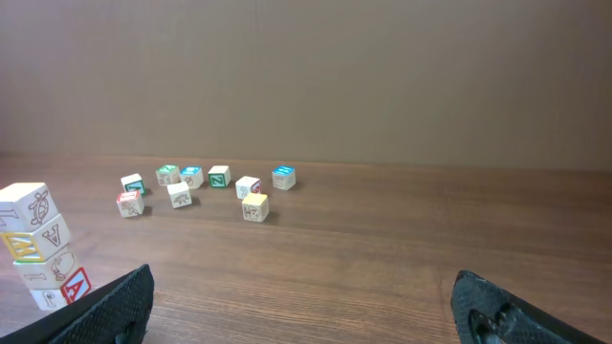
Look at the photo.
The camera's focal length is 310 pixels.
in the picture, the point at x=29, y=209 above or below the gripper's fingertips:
Above.
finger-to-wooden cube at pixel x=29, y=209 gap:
26.9 cm.
